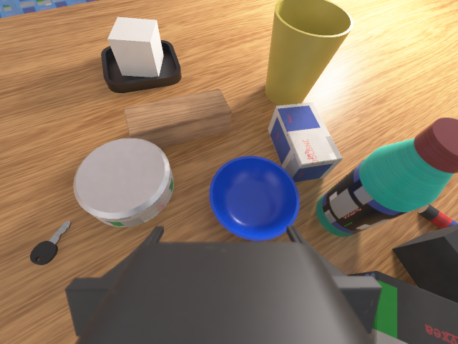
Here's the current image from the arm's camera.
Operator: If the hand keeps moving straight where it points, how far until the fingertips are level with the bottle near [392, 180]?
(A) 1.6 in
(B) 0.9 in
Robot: B
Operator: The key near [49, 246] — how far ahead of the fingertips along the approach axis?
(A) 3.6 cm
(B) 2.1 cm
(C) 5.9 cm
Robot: C
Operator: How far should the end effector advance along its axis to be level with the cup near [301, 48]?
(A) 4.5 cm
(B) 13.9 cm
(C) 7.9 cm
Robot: B
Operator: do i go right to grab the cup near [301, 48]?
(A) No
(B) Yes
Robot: B
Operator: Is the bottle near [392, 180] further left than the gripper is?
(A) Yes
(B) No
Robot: B
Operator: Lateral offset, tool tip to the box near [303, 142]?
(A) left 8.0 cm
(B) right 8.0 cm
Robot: B
